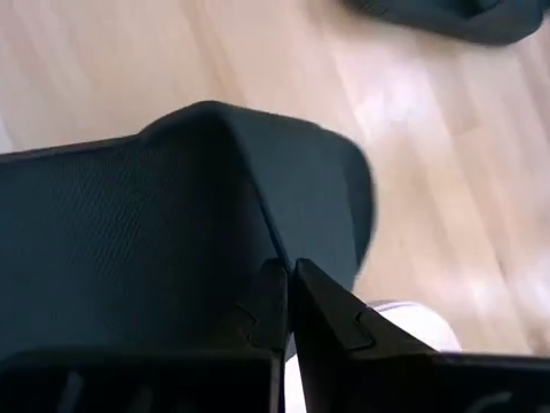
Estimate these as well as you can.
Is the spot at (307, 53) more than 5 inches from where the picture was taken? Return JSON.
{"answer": true}

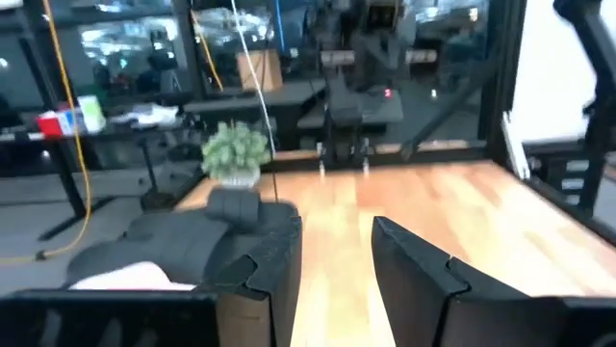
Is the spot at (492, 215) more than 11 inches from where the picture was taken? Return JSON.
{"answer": true}

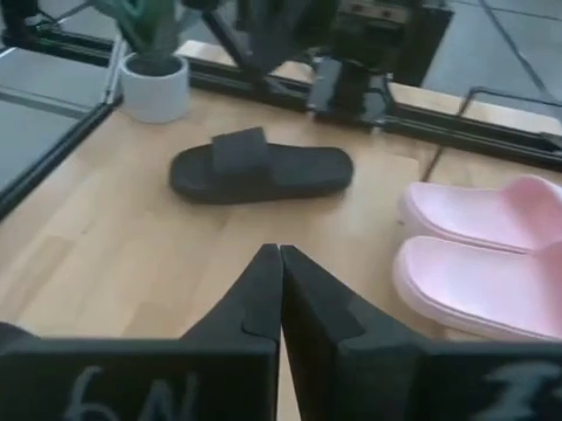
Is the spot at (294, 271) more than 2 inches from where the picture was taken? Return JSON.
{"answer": true}

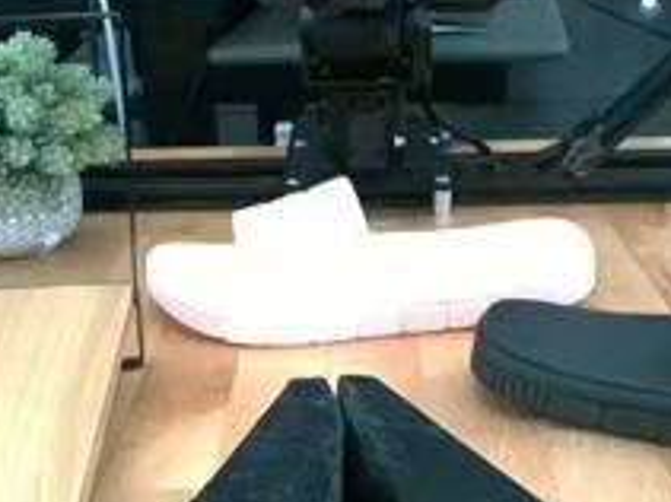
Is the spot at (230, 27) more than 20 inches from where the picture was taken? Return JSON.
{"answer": true}

